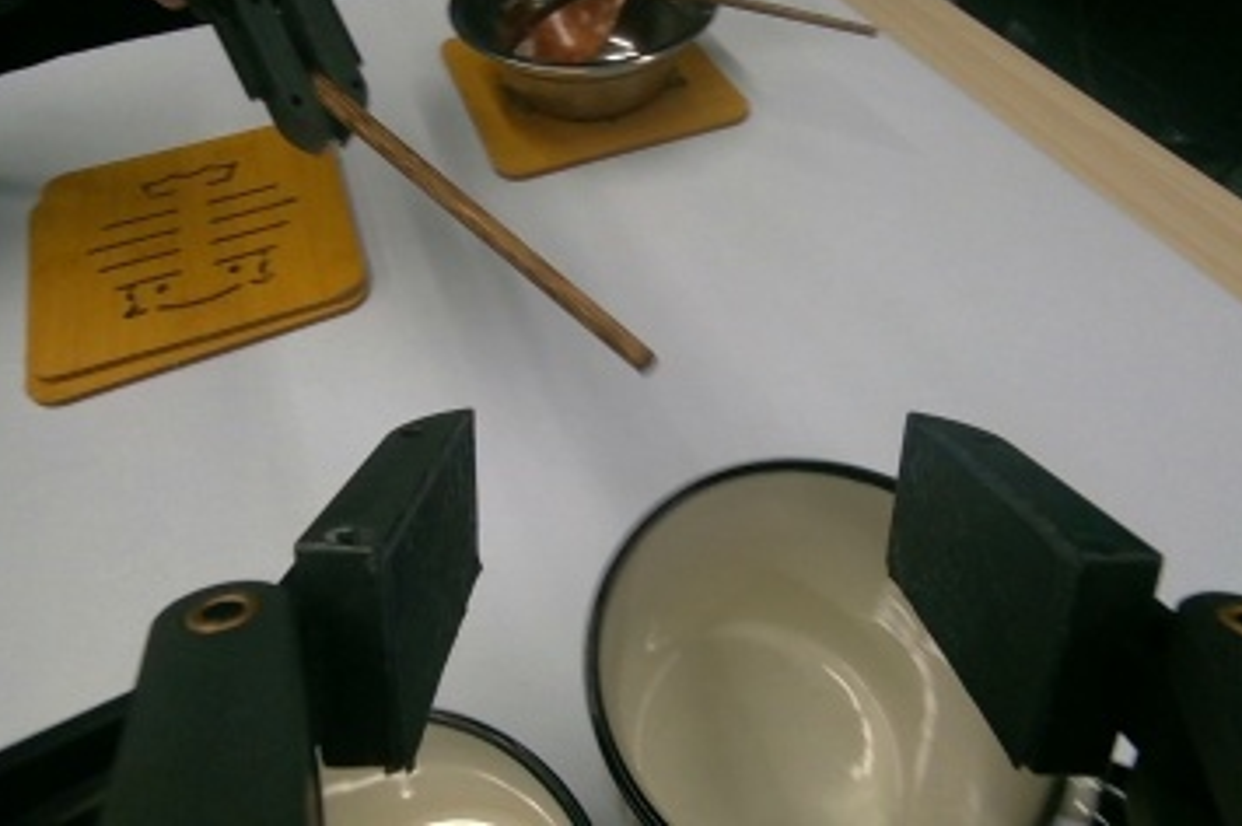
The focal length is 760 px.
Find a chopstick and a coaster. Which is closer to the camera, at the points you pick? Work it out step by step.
Chopstick: pixel (348, 110), depth ≈ 20.9 cm
Coaster: pixel (197, 253), depth ≈ 34.3 cm
Comparison: 20.9 < 34.3
Answer: chopstick
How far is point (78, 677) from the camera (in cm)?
24.1
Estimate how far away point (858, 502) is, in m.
0.166
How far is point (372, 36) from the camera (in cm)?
46.6
